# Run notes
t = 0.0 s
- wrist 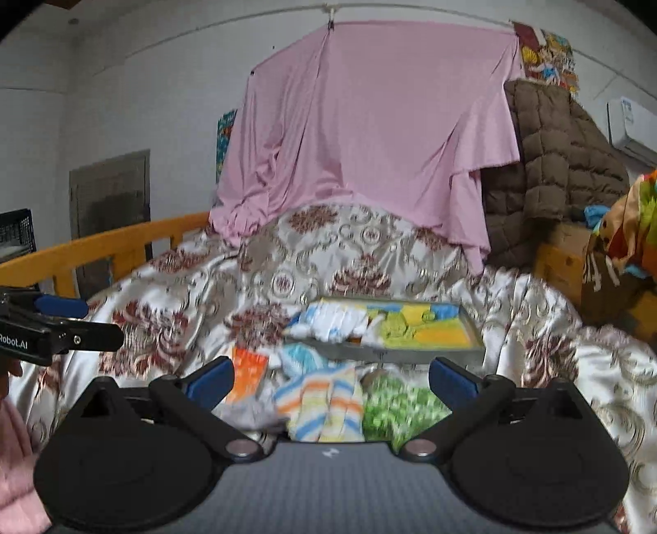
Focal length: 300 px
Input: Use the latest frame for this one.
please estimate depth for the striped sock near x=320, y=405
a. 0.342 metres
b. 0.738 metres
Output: a
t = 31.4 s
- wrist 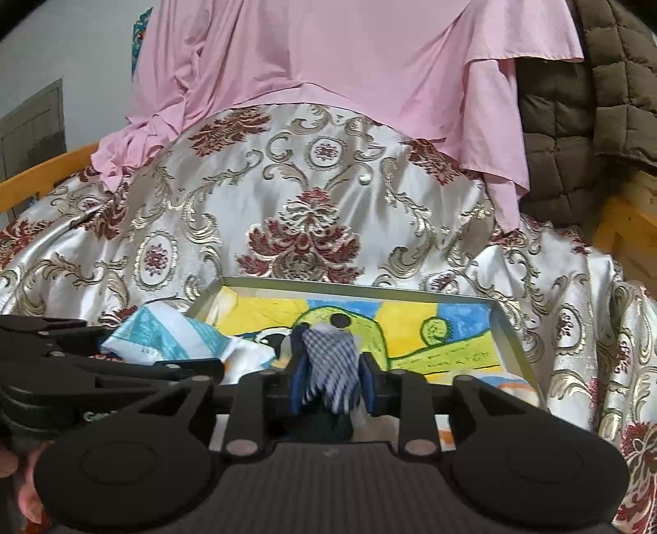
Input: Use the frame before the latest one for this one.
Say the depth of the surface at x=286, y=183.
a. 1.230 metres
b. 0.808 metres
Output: a
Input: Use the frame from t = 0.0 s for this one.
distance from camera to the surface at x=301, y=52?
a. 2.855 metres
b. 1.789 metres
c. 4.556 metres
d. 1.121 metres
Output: d
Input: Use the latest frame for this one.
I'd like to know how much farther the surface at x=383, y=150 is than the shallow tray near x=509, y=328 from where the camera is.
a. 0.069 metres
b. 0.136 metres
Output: b
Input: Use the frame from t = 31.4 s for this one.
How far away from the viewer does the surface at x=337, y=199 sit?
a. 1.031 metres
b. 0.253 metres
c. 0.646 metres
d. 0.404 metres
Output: d
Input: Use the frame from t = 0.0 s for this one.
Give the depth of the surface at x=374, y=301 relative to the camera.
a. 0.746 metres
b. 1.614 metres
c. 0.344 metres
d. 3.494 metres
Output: a
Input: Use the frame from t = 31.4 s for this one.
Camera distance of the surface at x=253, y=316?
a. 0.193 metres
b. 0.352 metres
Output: b
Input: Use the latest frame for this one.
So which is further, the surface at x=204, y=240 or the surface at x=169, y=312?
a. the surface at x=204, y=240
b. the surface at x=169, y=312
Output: a
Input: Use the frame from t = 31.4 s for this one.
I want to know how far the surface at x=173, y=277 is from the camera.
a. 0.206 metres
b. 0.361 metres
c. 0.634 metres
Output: b
